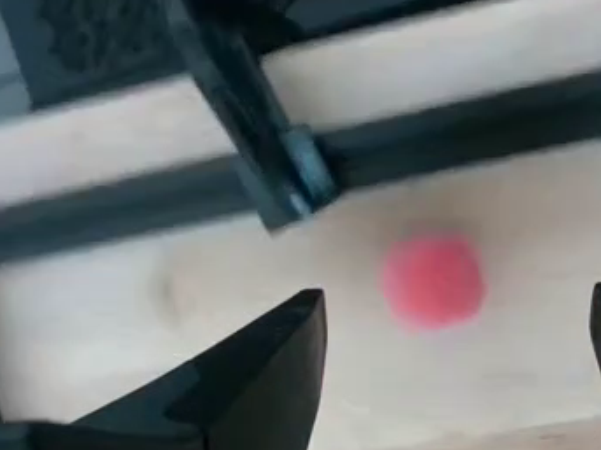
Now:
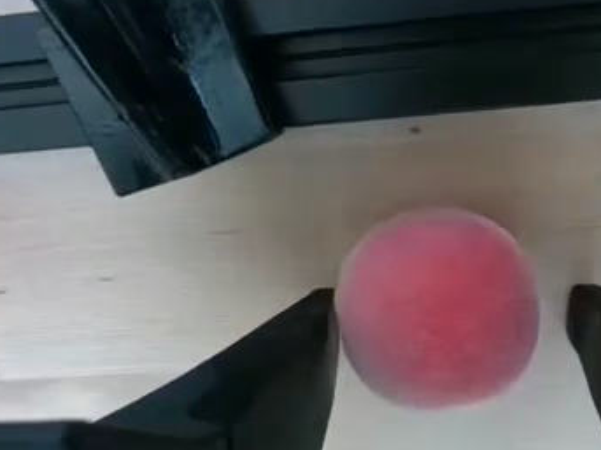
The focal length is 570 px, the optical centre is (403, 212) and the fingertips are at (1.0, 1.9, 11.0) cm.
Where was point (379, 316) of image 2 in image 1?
[397, 283]
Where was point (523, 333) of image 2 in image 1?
[477, 275]
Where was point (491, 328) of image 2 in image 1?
[459, 281]
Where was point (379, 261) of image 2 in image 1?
[395, 258]
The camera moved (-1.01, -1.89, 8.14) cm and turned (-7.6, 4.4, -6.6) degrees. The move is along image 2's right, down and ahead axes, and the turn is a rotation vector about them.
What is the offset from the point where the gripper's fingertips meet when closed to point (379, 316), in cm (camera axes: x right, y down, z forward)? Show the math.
Match in image 1: (397, 283)
Lens distortion: small
Corrected for the turn = (397, 283) rotated by (7.6, -4.4, 6.6) degrees = (350, 204)
Disparity in y = 204 − 316 = -112 px
Pixels from centre = 204 − 212 = -8 px
Depth = (focal length × move down − pixels from centre × move ahead) ÷ disparity = (570 × (-1.89) − (-8) × 8.14) ÷ (-112) = (-1077.3 − (-65.12)) ÷ (-112) = -1012.18 ÷ (-112) = 9.0 cm
Right of the camera = (x − centre x) × depth ÷ focal length = (379 − 403) × 9.0 ÷ 570 = -0.4 cm
Down from the camera = (y − centre y) × depth ÷ focal length = (316 − 212) × 9.0 ÷ 570 = 1.6 cm
From the fingertips = (right, down, depth) − fingertips = (-0.4, 1.6, 9.0) − (1.0, 1.9, 11.0) = (-1.4, -0.3, -2.0) cm
Between the fingers? yes
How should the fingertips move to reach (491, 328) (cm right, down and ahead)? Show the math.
Match in image 1: (459, 281)
Lens distortion: small
Corrected for the turn = (459, 281) rotated by (7.6, -4.4, 6.6) degrees = (411, 208)
Disparity in y = 208 − 328 = -120 px
Pixels from centre = 208 − 212 = -4 px
Depth = (focal length × move down − pixels from centre × move ahead) ÷ disparity = (570 × (-1.89) − (-4) × 8.14) ÷ (-120) = (-1077.3 − (-32.56)) ÷ (-120) = -1044.74 ÷ (-120) = 8.7 cm
Right of the camera = (x − centre x) × depth ÷ focal length = (491 − 403) × 8.7 ÷ 570 = 1.3 cm
Down from the camera = (y − centre y) × depth ÷ focal length = (328 − 212) × 8.7 ÷ 570 = 1.8 cm
From the fingertips = (right, down, depth) − fingertips = (1.3, 1.8, 8.7) − (1.0, 1.9, 11.0) = (0.3, -0.1, -2.3) cm
Between the fingers? yes
